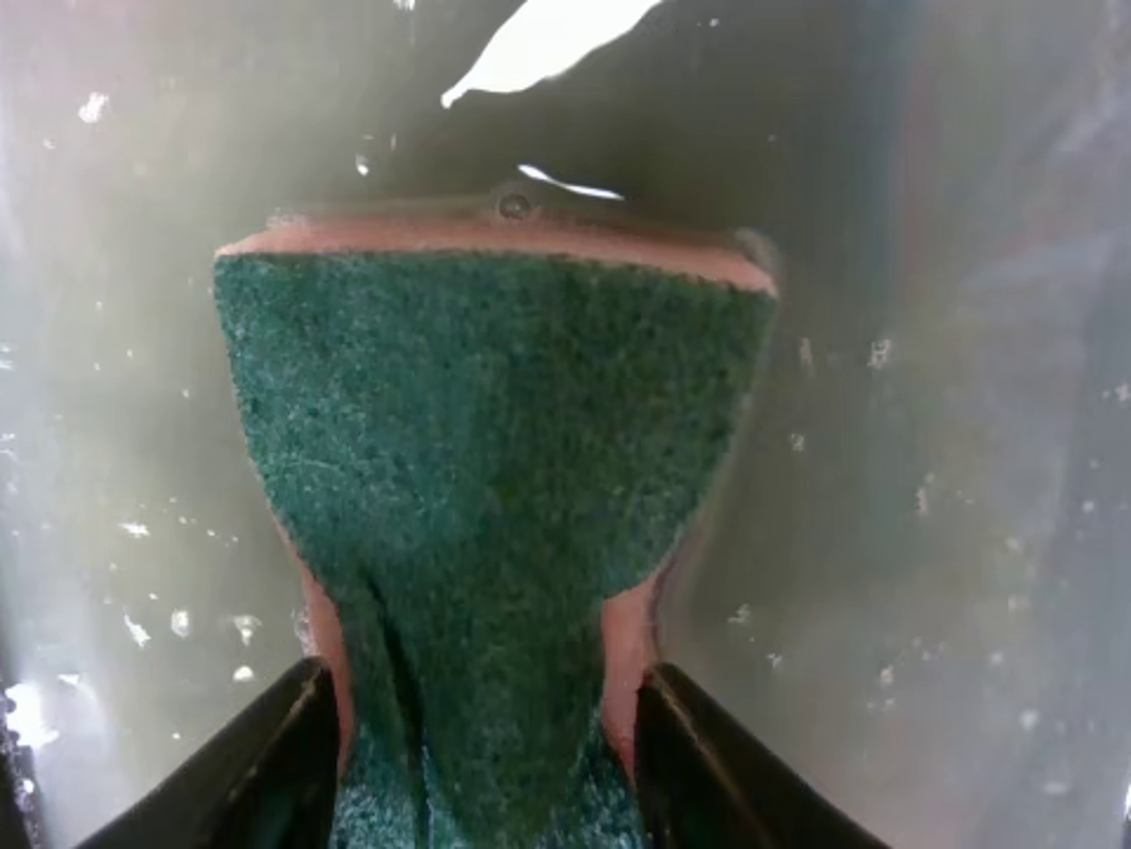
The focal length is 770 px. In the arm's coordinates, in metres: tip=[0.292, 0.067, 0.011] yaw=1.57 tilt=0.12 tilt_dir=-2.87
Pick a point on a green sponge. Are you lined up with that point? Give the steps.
Green sponge: pixel (493, 392)
Spot straight below the gripper: (481, 702)
Gap right in the picture ≈ 0.002 m
Gap up in the picture ≈ 0.042 m
Picture right, in the arm's axes = (cos(yaw), sin(yaw)) = (cos(1.57), sin(1.57)) = (0.001, 1.000)
Picture up, in the arm's axes = (-sin(yaw), cos(yaw)) = (-1.000, 0.001)
Move = gap right × picture right + gap up × picture up = 0.002 × (0.001, 1.000) + 0.042 × (-1.000, 0.001) = (-0.042, 0.002) m
Goal = tip + move = (0.292, 0.067) + (-0.042, 0.002) = (0.250, 0.069) m
Distance to move = √((-0.042)² + 0.002²) = 0.042 m
Lined up (within 0.02 m)? 0.042 ≥ 0.02, so no
